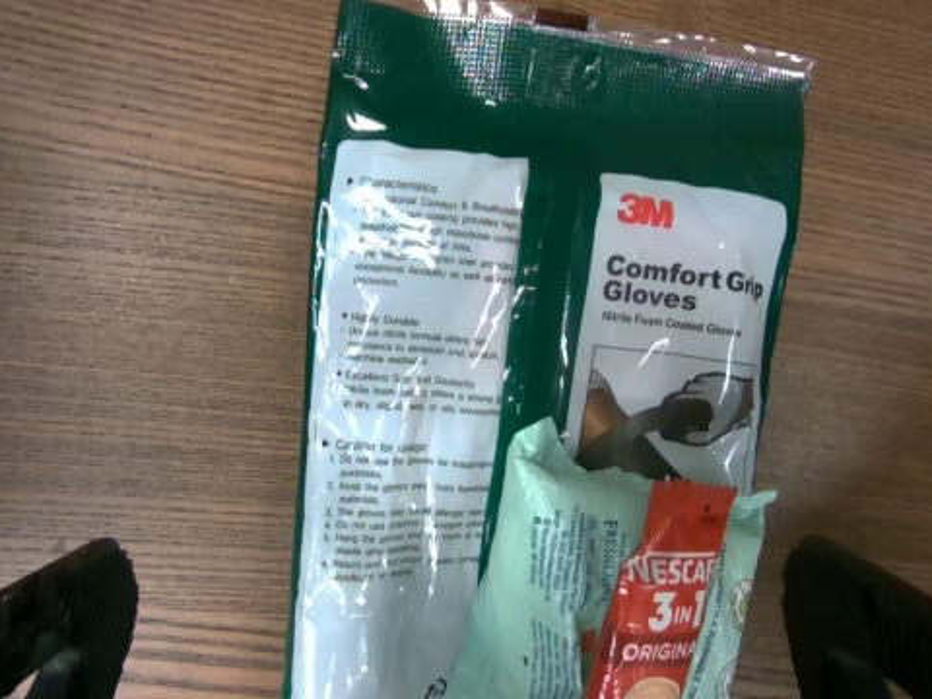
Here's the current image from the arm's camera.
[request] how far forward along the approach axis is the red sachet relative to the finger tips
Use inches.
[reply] 0.9 inches
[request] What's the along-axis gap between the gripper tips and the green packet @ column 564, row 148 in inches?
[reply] 4.2 inches
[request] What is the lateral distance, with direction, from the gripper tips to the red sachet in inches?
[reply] 1.6 inches right
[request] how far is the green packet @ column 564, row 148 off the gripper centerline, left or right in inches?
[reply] 1.1 inches right
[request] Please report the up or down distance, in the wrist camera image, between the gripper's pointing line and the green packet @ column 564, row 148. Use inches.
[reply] 1.8 inches up
